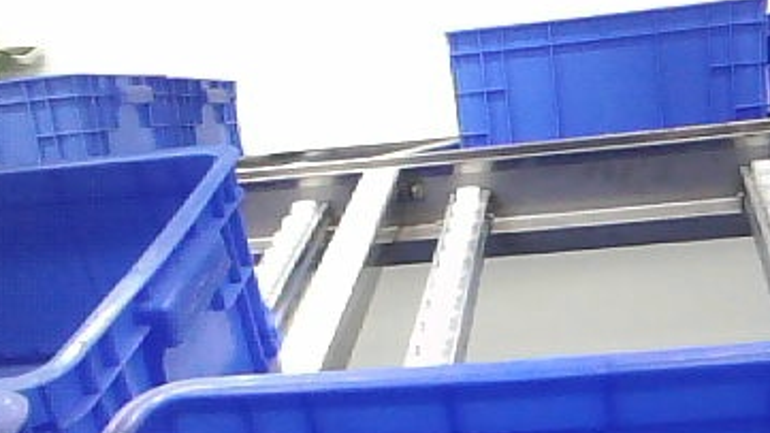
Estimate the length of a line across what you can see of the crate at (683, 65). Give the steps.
Actual span ≈ 39.2 cm
Edge pixels: (456, 91), (765, 56)
Span in the image = sqrt((765 - 456)^2 + (91 - 56)^2) = 311 px
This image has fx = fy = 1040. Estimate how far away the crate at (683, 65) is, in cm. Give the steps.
Depth = focal length * actual span / span in the image = 1040 * 39.2 / 311 = 131.1 cm
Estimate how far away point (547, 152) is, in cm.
104.3
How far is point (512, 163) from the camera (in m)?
1.045
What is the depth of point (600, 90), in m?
1.340
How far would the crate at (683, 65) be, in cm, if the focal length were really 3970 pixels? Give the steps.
Depth = focal length * actual span / span in the image = 3970 * 39.2 / 311 = 500.4 cm
